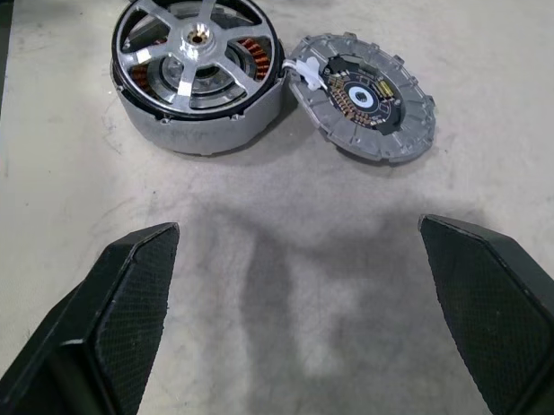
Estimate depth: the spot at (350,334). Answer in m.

Seen from the camera, the spot at (350,334) lies at a depth of 0.152 m.

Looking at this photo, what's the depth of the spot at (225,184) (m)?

Seen from the camera, the spot at (225,184) lies at a depth of 0.185 m.

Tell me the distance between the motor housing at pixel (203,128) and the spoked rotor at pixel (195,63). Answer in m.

Measured point to point, the motor housing at pixel (203,128) and the spoked rotor at pixel (195,63) are 0.037 m apart.

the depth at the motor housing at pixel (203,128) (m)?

In camera coordinates, the motor housing at pixel (203,128) has a depth of 0.167 m.

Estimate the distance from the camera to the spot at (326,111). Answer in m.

From the viewpoint of this photo, the spot at (326,111) is 0.182 m away.

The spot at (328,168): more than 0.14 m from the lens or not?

Yes

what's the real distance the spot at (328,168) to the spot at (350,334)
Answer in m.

The distance from the spot at (328,168) to the spot at (350,334) is 0.086 m.

